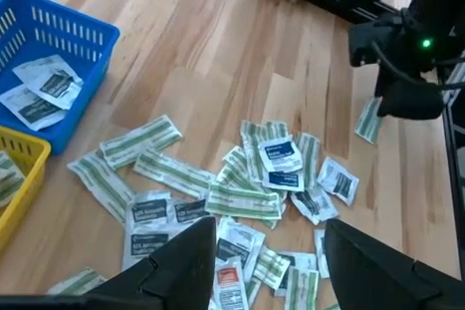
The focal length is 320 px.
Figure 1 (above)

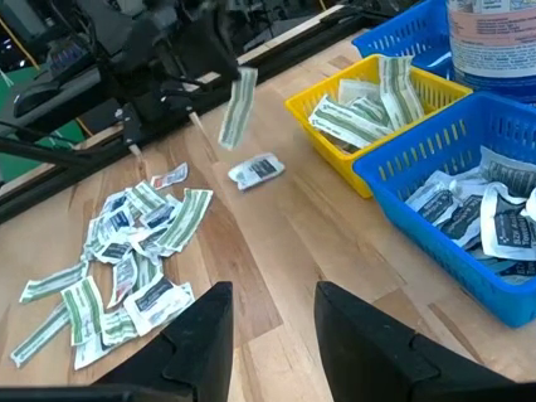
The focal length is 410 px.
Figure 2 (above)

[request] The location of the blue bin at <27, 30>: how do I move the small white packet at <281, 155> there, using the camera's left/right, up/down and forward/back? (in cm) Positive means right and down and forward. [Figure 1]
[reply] -28.4, -13.4, -5.3
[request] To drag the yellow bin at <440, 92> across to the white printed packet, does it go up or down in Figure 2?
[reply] down
